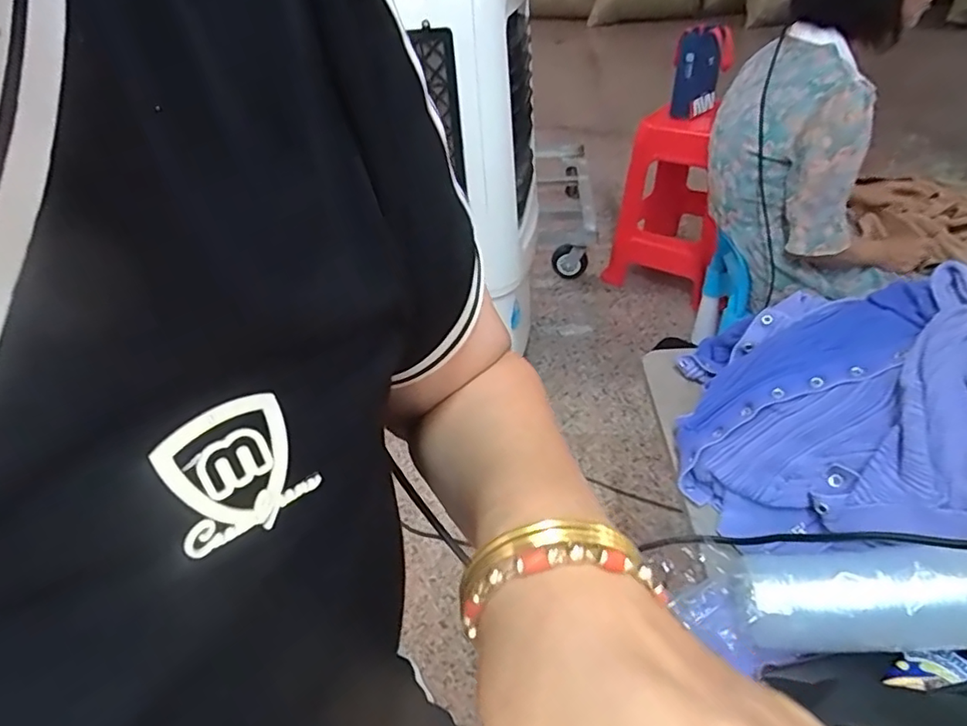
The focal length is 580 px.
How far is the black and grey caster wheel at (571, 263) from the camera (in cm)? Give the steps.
Endpoints: (551, 261), (588, 261)
True span ~ 12.1 cm
Apparent span = 588 - 551 = 37 px
Depth = focal length * true span / apparent span = 580 * 12.1 / 37 = 189.7 cm
